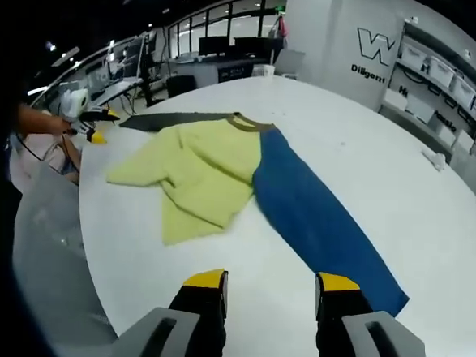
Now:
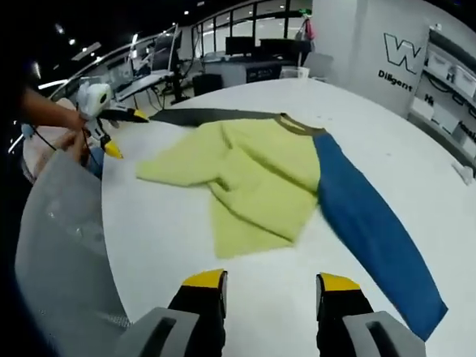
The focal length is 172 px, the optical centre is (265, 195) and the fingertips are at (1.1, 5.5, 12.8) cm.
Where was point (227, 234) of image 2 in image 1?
[172, 225]
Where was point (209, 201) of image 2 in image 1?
[161, 198]
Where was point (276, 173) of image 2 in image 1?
[219, 169]
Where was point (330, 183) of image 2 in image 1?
[267, 175]
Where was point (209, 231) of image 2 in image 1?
[159, 223]
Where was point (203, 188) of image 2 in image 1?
[157, 187]
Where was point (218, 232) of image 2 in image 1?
[166, 223]
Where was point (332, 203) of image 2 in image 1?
[265, 193]
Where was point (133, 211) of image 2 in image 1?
[104, 211]
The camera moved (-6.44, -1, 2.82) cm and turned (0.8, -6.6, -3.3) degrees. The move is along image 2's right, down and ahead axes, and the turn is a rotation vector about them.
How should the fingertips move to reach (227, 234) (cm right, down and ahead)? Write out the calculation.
Same point in image 1: (172, 225)
Lens distortion: too large to triangulate
Depth ≈ 20.7 cm
Right of the camera ≈ -4.7 cm
Down from the camera ≈ 5.0 cm
Offset = (right, down, depth) - fingertips = (-4.7, 5.0, 20.7) - (1.1, 5.5, 12.8) = (-5.8, -0.5, 7.9) cm
Between the fingers? no
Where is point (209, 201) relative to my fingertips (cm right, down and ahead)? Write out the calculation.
Same point in image 1: (161, 198)
Lens distortion: too large to triangulate
Depth ≈ 24.0 cm
Right of the camera ≈ -8.1 cm
Down from the camera ≈ 0.9 cm
Offset = (right, down, depth) - fingertips = (-8.1, 0.9, 24.0) - (1.1, 5.5, 12.8) = (-9.2, -4.6, 11.2) cm
Between the fingers? no
